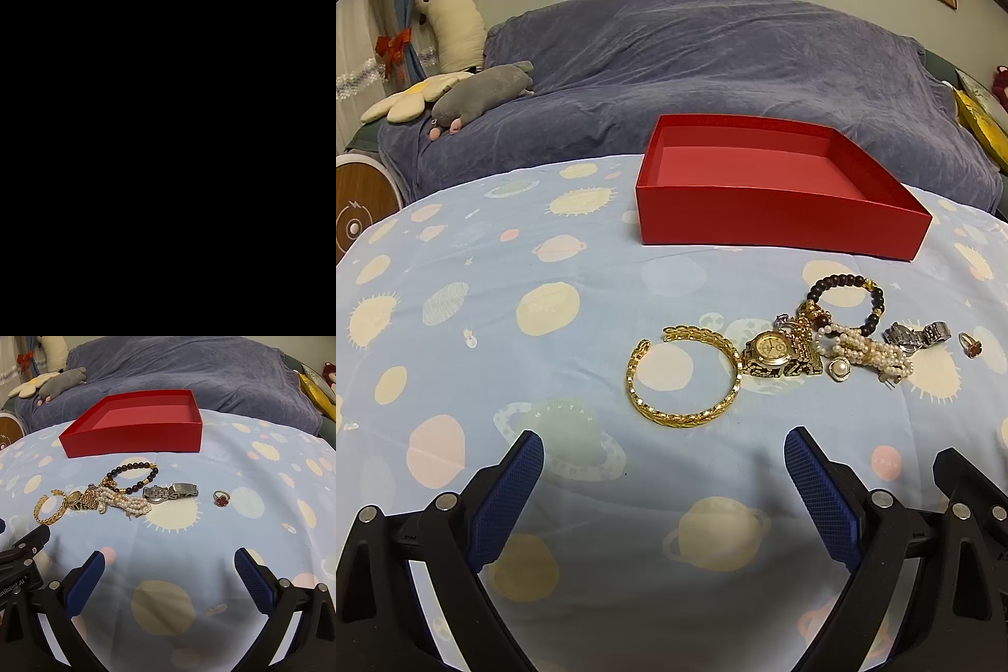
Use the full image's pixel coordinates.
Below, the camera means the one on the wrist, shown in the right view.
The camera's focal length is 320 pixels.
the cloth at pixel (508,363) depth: 0.17m
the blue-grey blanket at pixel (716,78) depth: 0.81m
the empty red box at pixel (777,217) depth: 0.21m
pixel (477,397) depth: 0.16m
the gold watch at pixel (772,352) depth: 0.16m
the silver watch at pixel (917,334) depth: 0.17m
